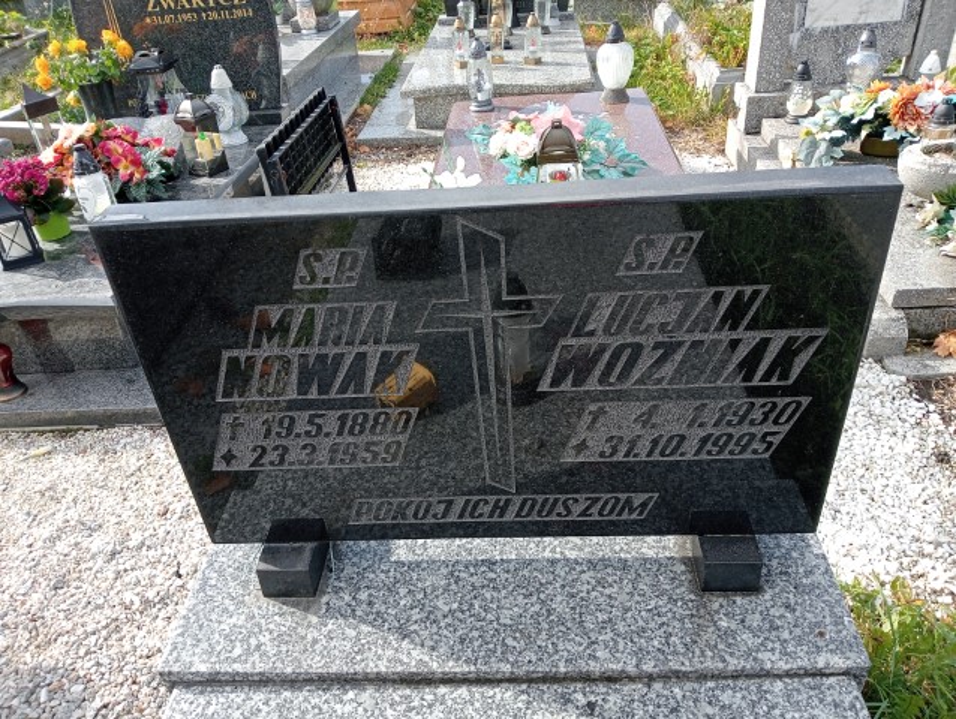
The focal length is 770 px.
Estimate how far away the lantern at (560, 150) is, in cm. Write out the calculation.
Opposite edges: (558, 119), (558, 182)
Physical size ≈ 20.4 cm
Apparent size = 182 - 119 = 63 px
Distance = focal length · physical size / apparent size = 770 · 20.4 / 63 = 249.3 cm
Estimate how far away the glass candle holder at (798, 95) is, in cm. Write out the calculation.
Opposite edges: (799, 62), (799, 121)
Physical size ≈ 23.5 cm
Apparent size = 121 - 62 = 59 px
Distance = focal length · physical size / apparent size = 770 · 23.5 / 59 = 306.7 cm
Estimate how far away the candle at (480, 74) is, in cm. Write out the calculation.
Opposite edges: (476, 36), (482, 112)
Physical size ≈ 33.2 cm
Apparent size = √((482 - 476)² + (112 - 36)²) = 76 px
Distance = focal length · physical size / apparent size = 770 · 33.2 / 76 = 336.4 cm
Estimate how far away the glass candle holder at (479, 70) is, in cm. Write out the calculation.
Opposite edges: (476, 36), (482, 112)
Physical size ≈ 33.2 cm
Apparent size = √((482 - 476)² + (112 - 36)²) = 76 px
Distance = focal length · physical size / apparent size = 770 · 33.2 / 76 = 336.4 cm
